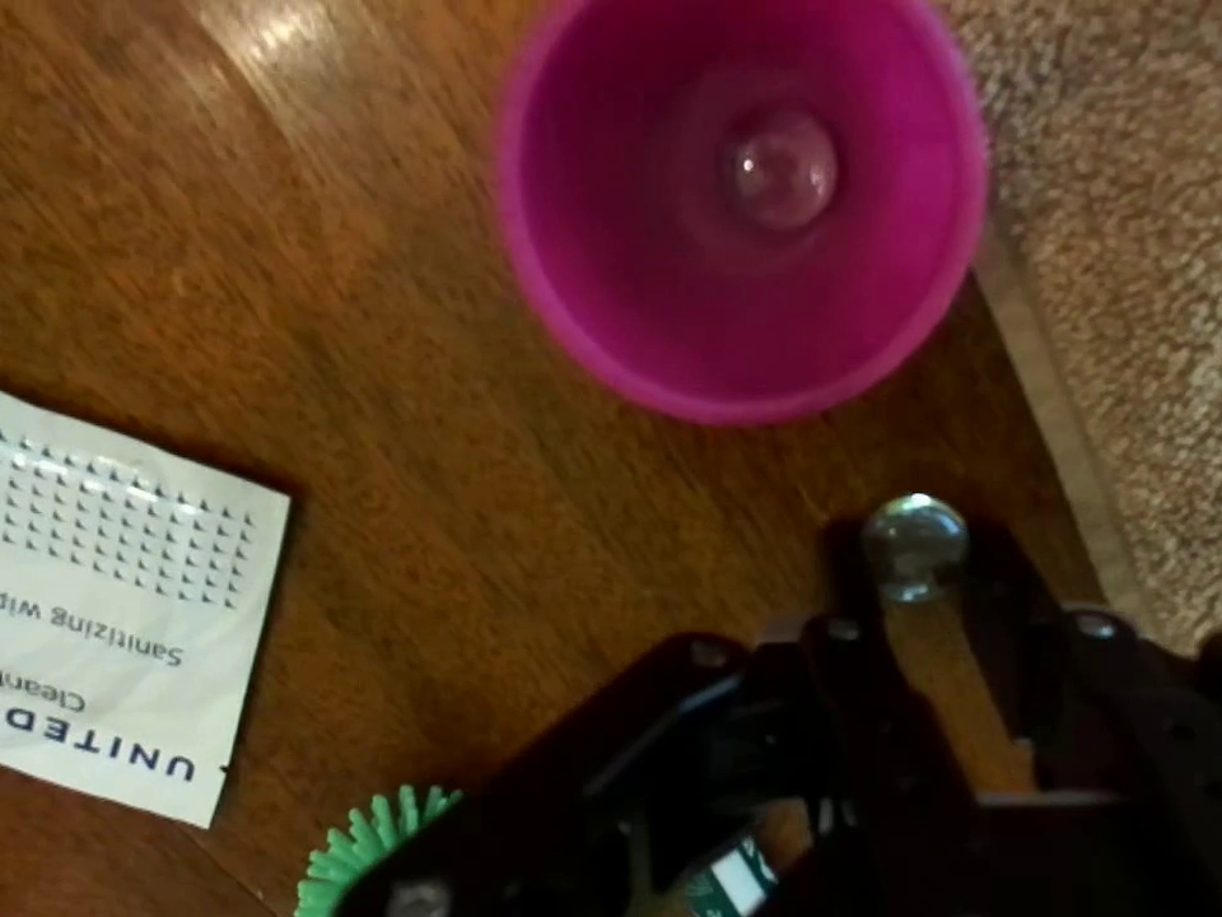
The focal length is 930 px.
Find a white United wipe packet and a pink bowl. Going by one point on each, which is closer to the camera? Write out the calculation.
White United wipe packet: pixel (103, 543), depth ≈ 16.7 cm
Pink bowl: pixel (731, 310), depth ≈ 14.2 cm
Comparison: 14.2 < 16.7
Closer to the camera: pink bowl
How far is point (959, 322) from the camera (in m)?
0.153
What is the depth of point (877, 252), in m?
0.133
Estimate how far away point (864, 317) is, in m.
0.131
